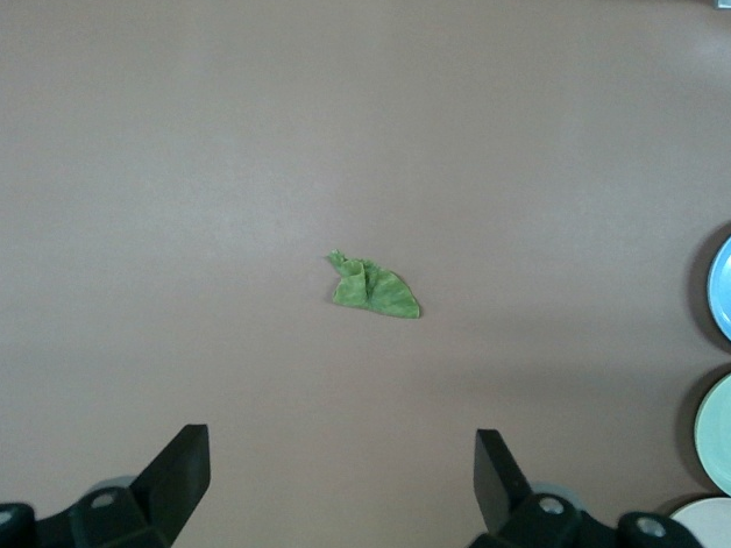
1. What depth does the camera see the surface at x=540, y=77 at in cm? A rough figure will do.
Around 61 centimetres
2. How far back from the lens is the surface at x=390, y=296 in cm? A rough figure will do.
Around 61 centimetres
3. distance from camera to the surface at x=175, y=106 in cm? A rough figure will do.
Around 63 centimetres
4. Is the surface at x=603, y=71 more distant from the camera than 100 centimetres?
Nope
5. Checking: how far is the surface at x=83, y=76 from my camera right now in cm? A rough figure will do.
Around 63 centimetres
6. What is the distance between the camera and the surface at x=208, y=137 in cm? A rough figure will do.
Around 63 centimetres
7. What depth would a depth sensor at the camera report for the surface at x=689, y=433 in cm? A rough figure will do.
Around 61 centimetres
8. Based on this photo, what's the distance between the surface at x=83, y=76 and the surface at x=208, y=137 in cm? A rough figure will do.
Around 20 centimetres
